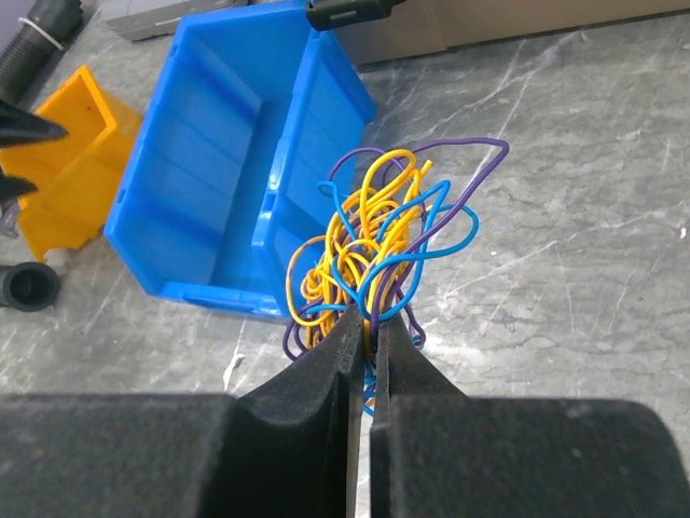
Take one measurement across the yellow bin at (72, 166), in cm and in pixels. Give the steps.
True size ≈ 16.2 cm
Edges: (18, 222), (130, 108)
Size in pixels = √((130 - 18)² + (222 - 108)²) = 160 px
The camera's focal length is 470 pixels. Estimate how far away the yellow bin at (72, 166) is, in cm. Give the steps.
Distance = focal length · true size / size in pixels = 470 · 16.2 / 160 = 47.6 cm
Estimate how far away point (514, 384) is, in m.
0.328
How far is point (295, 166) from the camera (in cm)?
33.3
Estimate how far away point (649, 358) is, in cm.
30.4
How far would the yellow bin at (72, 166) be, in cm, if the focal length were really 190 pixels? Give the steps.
Distance = focal length · true size / size in pixels = 190 · 16.2 / 160 = 19.2 cm
